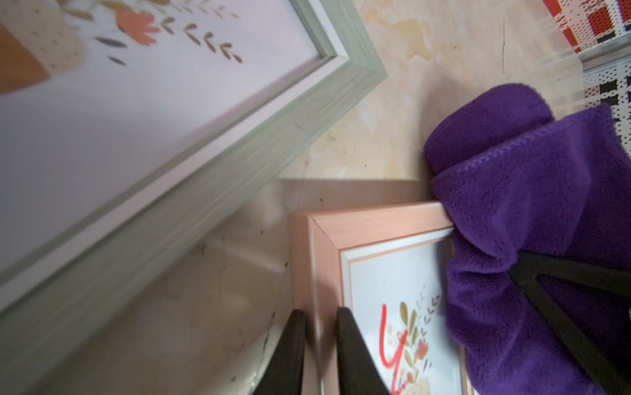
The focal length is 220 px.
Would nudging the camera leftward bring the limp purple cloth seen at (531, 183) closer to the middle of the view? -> no
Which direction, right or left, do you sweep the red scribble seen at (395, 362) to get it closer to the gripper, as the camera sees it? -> left
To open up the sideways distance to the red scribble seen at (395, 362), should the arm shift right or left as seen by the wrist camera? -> left
